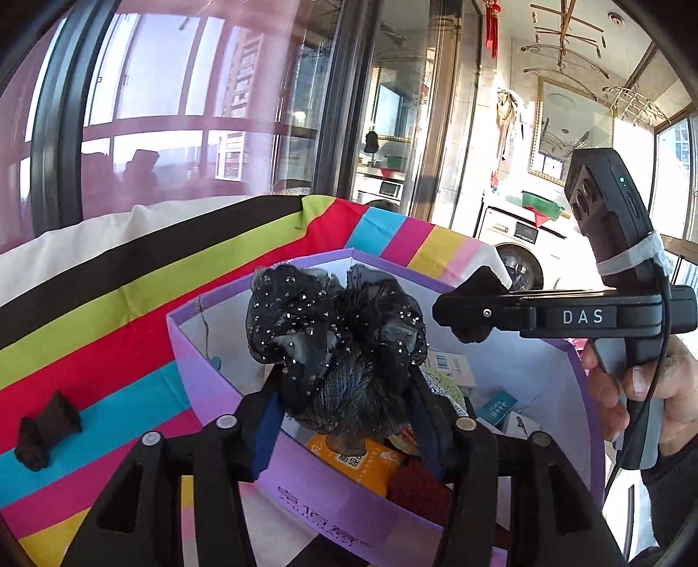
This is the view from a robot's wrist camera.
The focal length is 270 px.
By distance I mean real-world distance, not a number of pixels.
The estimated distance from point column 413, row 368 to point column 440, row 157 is 105.6 centimetres.
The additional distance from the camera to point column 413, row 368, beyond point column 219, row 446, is 3.9 centimetres.
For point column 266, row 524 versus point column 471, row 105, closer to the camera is point column 266, row 524.
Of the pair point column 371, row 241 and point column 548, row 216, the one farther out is point column 548, row 216.
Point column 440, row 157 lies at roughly 90.3 centimetres from the camera.
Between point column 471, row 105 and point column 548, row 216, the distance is 86.6 centimetres.
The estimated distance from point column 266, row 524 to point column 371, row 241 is 34.1 centimetres.
